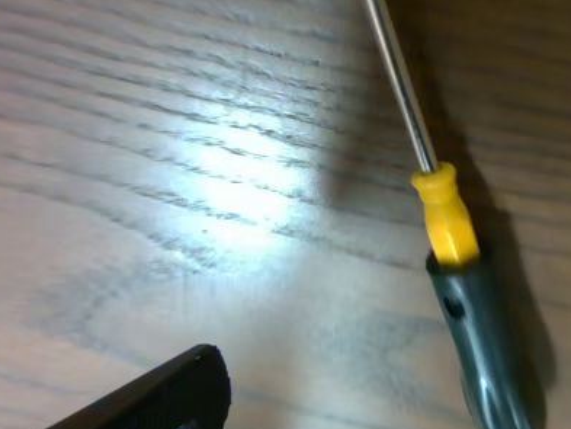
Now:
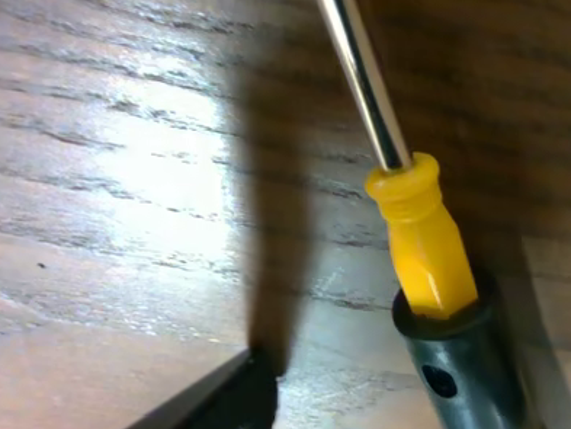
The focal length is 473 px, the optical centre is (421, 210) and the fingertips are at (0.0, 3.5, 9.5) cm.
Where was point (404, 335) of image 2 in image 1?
[431, 276]
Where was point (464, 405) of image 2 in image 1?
[470, 324]
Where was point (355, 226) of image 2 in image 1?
[401, 210]
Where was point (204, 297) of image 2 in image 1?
[301, 257]
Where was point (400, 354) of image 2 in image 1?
[429, 301]
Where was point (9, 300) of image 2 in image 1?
[180, 254]
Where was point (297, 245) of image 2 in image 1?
[364, 222]
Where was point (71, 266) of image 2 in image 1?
[223, 232]
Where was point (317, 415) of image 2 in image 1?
[369, 351]
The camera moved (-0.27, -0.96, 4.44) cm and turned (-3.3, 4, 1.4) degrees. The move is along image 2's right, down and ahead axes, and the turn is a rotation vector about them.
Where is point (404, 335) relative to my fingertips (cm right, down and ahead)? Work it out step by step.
In image 1: (431, 276)
Lens distortion: small
Corrected for the turn = (431, 276) rotated by (3.3, -4, -1.4) degrees = (399, 249)
Shift in y = 249 - 335 = -86 px
Pixels from centre = 249 - 210 = 39 px
Depth = (focal length * move down - pixels from centre * move ahead) / shift = (473 * (-0.96) - 39 * 4.44) / (-86) = (-454.08 - 173.16) / (-86) = -627.24 / (-86) = 7.3 cm
Right of the camera = (x - centre x) * depth / focal length = (404 - 421) * 7.3 / 473 = -0.3 cm
Down from the camera = (y - centre y) * depth / focal length = (335 - 210) * 7.3 / 473 = 1.9 cm
Offset = (right, down, depth) - fingertips = (-0.3, 1.9, 7.3) - (0.0, 3.5, 9.5) = (-0.3, -1.6, -2.2) cm
If I closed now, would that point be between the fingertips? no
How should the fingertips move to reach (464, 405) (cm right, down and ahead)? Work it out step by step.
In image 1: (470, 324)
Lens distortion: small
Corrected for the turn = (470, 324) rotated by (3.3, -4, -1.4) degrees = (439, 294)
Shift in y = 294 - 405 = -111 px
Pixels from centre = 294 - 210 = 84 px
Depth = (focal length * move down - pixels from centre * move ahead) / shift = (473 * (-0.96) - 84 * 4.44) / (-111) = (-454.08 - 372.96) / (-111) = -827.04 / (-111) = 7.5 cm
Right of the camera = (x - centre x) * depth / focal length = (464 - 421) * 7.5 / 473 = 0.7 cm
Down from the camera = (y - centre y) * depth / focal length = (405 - 210) * 7.5 / 473 = 3.1 cm
Offset = (right, down, depth) - fingertips = (0.7, 3.1, 7.5) - (0.0, 3.5, 9.5) = (0.7, -0.4, -2.0) cm
If I closed now, would that point be between the fingertips? maybe
